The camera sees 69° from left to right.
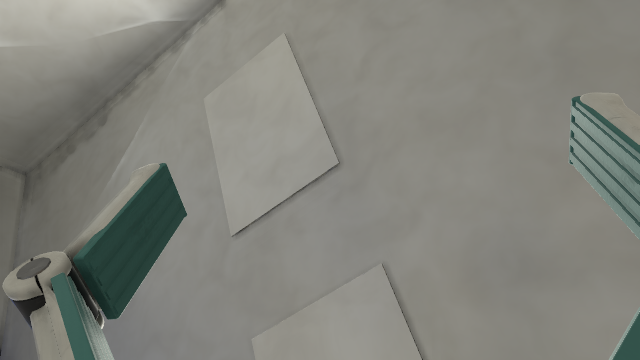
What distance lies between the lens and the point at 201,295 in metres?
3.407

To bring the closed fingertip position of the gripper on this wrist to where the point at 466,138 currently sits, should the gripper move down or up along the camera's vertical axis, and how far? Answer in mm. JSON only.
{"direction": "up", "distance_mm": 235}

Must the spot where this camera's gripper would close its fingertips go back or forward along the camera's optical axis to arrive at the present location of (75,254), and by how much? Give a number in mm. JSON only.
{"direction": "back", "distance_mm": 36}

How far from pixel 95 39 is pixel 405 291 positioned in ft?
14.184

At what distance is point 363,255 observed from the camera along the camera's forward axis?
2.784 metres

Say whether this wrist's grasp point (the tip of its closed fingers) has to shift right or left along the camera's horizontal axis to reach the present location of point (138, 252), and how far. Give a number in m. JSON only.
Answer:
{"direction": "left", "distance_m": 0.074}

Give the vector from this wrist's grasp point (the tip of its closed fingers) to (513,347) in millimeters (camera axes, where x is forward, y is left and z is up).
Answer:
(1973, -877, -778)

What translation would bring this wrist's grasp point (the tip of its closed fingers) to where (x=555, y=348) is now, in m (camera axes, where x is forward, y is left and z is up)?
(1.880, -1.023, -0.749)

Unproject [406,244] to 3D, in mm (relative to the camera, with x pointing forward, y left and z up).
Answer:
(2656, -493, -368)

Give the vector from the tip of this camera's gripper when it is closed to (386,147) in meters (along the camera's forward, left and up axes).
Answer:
(2.841, -0.416, 0.203)

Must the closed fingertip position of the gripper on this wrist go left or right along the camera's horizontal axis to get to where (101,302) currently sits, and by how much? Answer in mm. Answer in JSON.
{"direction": "left", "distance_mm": 79}

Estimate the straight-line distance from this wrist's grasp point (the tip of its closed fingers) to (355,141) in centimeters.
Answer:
302.8

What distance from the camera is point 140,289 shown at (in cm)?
382.8

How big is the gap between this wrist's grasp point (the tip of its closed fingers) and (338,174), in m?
2.976

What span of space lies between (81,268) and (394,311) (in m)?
2.522

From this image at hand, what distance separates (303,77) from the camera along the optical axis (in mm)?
3745

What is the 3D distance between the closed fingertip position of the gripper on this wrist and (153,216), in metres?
0.076

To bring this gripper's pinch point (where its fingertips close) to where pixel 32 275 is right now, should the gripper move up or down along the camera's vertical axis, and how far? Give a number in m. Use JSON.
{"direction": "down", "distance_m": 0.032}

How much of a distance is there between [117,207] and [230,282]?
3278mm

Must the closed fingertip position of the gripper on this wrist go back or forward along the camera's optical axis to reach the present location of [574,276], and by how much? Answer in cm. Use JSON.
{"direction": "forward", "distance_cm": 195.1}
